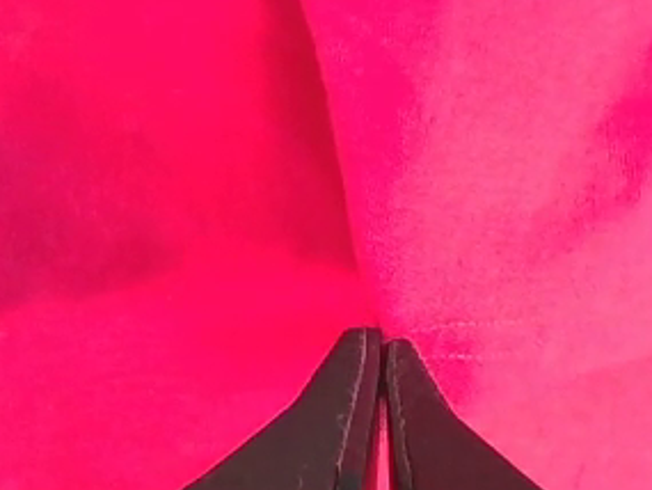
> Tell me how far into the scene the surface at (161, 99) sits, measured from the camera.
Somewhere near 16.9 centimetres.
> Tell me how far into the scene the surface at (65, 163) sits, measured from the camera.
Somewhere near 16.9 centimetres.
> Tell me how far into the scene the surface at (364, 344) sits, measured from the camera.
Somewhere near 13.6 centimetres.
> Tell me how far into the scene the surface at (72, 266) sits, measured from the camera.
Somewhere near 17.8 centimetres.
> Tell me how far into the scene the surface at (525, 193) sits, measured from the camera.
Somewhere near 18.2 centimetres.
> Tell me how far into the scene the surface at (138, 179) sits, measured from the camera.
Somewhere near 17.5 centimetres.
